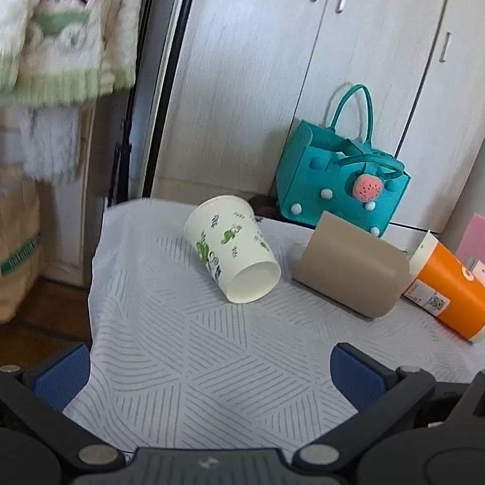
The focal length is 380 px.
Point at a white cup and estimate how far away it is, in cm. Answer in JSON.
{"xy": [233, 255], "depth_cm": 30.6}
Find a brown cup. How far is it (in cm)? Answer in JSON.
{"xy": [349, 272], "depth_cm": 32.9}
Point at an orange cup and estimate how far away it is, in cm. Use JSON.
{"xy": [453, 289], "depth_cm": 35.0}
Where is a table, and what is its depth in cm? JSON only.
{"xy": [202, 374], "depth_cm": 25.2}
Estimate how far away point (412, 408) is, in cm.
7.2
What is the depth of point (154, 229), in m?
0.385
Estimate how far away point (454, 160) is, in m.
1.006
